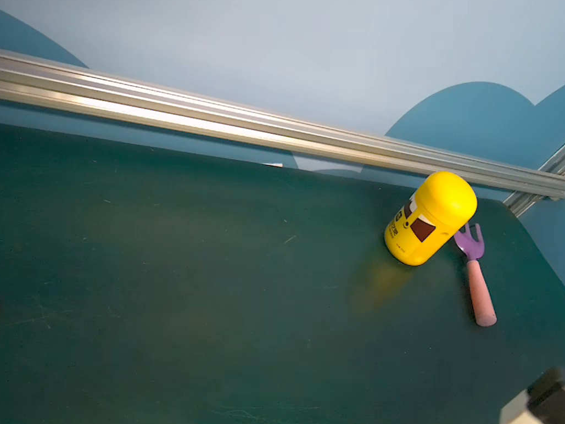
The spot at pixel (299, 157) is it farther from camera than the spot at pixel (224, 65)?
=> Yes.
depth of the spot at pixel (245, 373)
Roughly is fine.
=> Approximately 32 cm.
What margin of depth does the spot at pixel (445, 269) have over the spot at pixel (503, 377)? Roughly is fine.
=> Approximately 8 cm.
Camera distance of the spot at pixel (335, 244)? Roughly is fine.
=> Approximately 47 cm.
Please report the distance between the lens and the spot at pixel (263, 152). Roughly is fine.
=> Approximately 52 cm.
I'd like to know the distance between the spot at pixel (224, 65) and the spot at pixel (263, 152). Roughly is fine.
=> Approximately 12 cm.
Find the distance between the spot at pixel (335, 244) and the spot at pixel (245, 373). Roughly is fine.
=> Approximately 20 cm.
